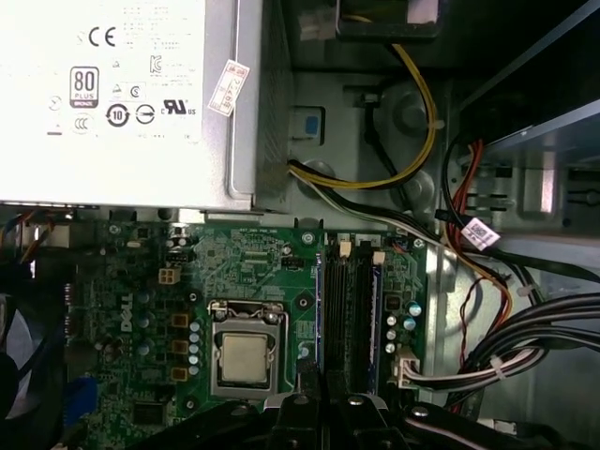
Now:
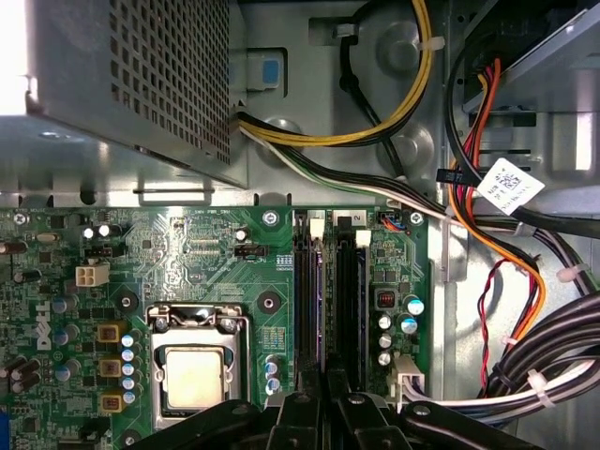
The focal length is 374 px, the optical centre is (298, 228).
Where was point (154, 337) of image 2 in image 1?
[214, 324]
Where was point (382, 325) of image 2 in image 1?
[389, 323]
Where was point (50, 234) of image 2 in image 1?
[136, 242]
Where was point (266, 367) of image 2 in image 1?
[300, 351]
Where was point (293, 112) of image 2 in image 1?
[328, 157]
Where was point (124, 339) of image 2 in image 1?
[192, 325]
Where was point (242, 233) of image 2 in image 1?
[288, 249]
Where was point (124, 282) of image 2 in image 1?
[192, 281]
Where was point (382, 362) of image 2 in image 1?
[388, 350]
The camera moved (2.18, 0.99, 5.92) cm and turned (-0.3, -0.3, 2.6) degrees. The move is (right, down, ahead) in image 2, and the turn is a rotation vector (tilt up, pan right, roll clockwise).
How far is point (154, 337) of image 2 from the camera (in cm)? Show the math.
Same point in image 1: (214, 324)
Lens distortion: small
Corrected for the turn = (214, 324) rotated by (0.3, 0.3, -2.6) degrees = (221, 325)
Parallax in x = 221 − 154 = 67 px
Pixels from centre = 221 − 298 = -77 px
Depth = (focal length × move right − pixels from centre × move ahead) ÷ parallax = (374 × 2.18 − (-77) × 5.92) ÷ 67 = (815.32 − (-455.84)) ÷ 67 = 1271.16 ÷ 67 = 19.0 cm
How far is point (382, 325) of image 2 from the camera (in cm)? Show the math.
Same point in image 1: (389, 323)
Lens distortion: small
Corrected for the turn = (389, 323) rotated by (0.3, 0.3, -2.6) degrees = (395, 317)
Parallax in x = 395 − 382 = 13 px
Pixels from centre = 395 − 298 = 97 px
Depth = (focal length × move right − pixels from centre × move ahead) ÷ parallax = (374 × 2.18 − 97 × 5.92) ÷ 13 = (815.32 − 574.24) ÷ 13 = 241.08 ÷ 13 = 18.5 cm
